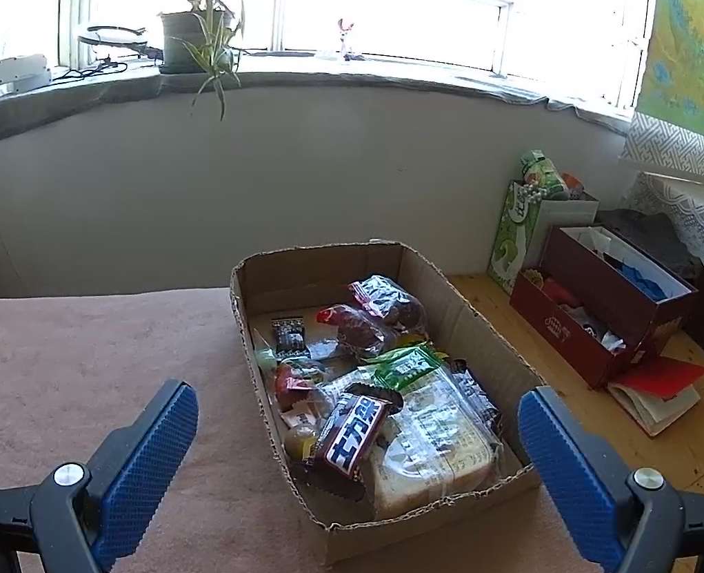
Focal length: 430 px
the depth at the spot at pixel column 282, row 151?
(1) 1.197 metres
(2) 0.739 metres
2
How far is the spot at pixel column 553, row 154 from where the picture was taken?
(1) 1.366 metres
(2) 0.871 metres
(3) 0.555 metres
2
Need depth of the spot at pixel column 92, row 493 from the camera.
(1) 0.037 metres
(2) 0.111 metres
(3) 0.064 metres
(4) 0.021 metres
3
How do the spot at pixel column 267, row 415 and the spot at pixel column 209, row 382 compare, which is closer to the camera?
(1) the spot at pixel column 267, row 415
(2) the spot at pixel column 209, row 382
1
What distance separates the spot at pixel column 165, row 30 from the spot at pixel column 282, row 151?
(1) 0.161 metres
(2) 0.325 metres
2
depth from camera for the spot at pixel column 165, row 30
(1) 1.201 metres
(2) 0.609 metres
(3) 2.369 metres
2
